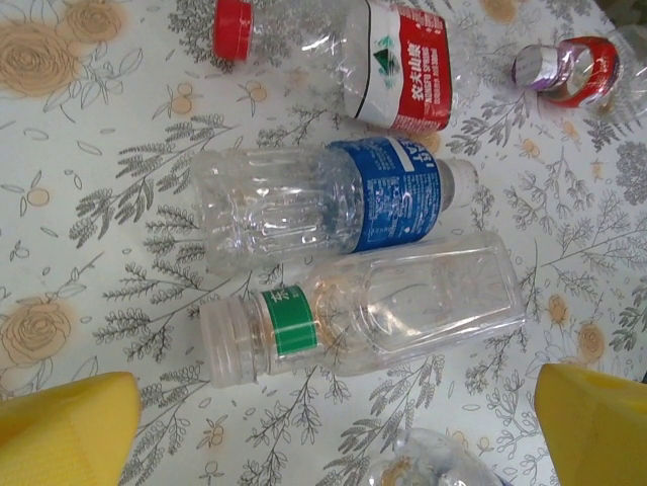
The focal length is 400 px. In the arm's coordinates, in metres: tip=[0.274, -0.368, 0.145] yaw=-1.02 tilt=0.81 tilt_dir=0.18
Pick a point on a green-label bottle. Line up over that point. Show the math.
Green-label bottle: pixel (374, 319)
Going straight down, the gripper lands at: (263, 375)
Error right in the picture ≈ 0.047 m
Error up in the picture ≈ 0.024 m
Picture right, in the arm's axes = (cos(yaw), sin(yaw)) = (cos(-1.02), sin(-1.02)) = (0.523, -0.852)
Picture up, in the arm's axes = (-sin(yaw), cos(yaw)) = (0.852, 0.523)
Move = error right · picture right + error up · picture up = 0.047 · (0.523, -0.852) + 0.024 · (0.852, 0.523) = (0.045, -0.027) m
Goal = tip + move = (0.274, -0.368) + (0.045, -0.027) = (0.319, -0.395) m
Distance to move = √(0.045² + (-0.027)²) = 0.052 m
Lined up to begin with (within 0.02 m)? 0.052 ≥ 0.02, so no
